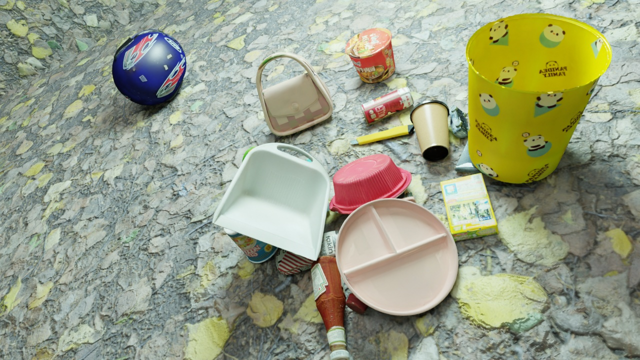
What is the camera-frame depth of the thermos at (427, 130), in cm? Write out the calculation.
Edges: (429, 100), (430, 161)
Actual size parallel to the image plane: about 14.2 cm
Size in the image = sqrt((430 - 429)^2 + (161 - 100)^2) = 61 px
Focal length: about 460 px
Depth = focal length * actual size / size in the image = 460 * 14.2 / 61 = 107.1 cm
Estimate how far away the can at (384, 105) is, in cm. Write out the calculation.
Edges: (364, 114), (411, 94)
Actual size parallel to the image plane: about 13.5 cm
Size in the image = sqrt((411 - 364)^2 + (114 - 94)^2) = 51 px
Depth = focal length * actual size / size in the image = 460 * 13.5 / 51 = 121.8 cm
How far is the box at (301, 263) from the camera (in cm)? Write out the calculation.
Edges: (276, 266), (336, 242)
Actual size parallel to the image plane: about 13.8 cm
Size in the image = sqrt((336 - 276)^2 + (266 - 242)^2) = 65 px
Depth = focal length * actual size / size in the image = 460 * 13.8 / 65 = 97.7 cm
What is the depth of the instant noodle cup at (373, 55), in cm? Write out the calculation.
Edges: (371, 28), (371, 83)
Actual size parallel to the image plane: about 16.0 cm
Size in the image = 83 - 28 = 55 px
Depth = focal length * actual size / size in the image = 460 * 16.0 / 55 = 133.8 cm
